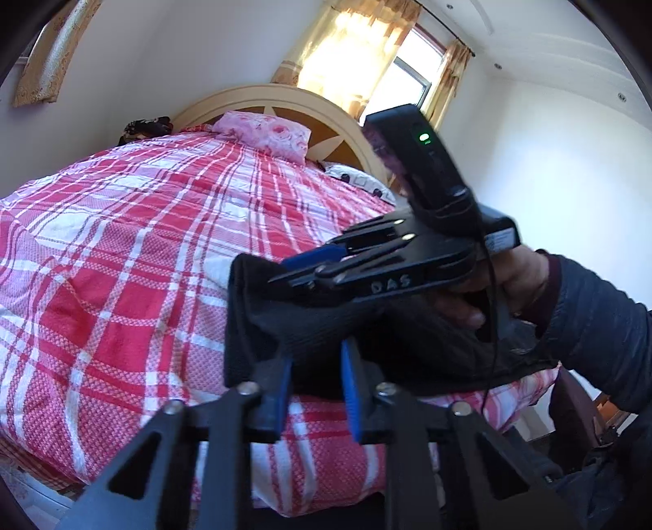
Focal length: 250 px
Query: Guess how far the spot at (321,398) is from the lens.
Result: Close to 0.14 m.
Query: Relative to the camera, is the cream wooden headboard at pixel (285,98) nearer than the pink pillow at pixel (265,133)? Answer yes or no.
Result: No
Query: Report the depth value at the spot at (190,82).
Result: The depth is 1.18 m.
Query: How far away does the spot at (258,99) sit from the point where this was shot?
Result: Close to 1.38 m.
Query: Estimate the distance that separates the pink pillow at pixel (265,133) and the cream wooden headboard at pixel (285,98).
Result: Close to 0.58 m.
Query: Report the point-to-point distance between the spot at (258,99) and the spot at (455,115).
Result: Roughly 1.88 m.
